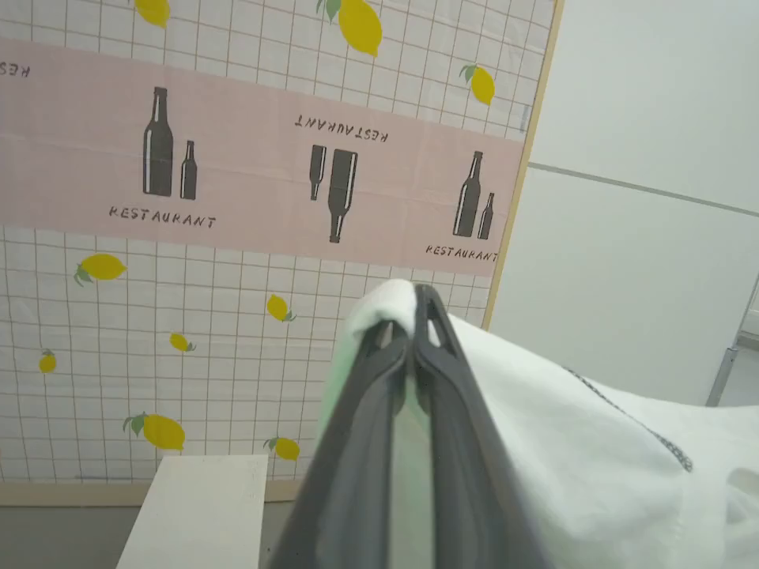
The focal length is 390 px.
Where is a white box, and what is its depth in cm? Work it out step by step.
Location: (206, 506)
Endpoints: (140, 512), (262, 512)
Size in the image = 262 − 140 = 122 px
Actual size ≈ 21.5 cm
Depth = focal length × actual size / size in the image = 390 × 21.5 / 122 = 68.7 cm
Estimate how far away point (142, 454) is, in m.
0.80
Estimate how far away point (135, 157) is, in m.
0.65
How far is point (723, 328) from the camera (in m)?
1.34
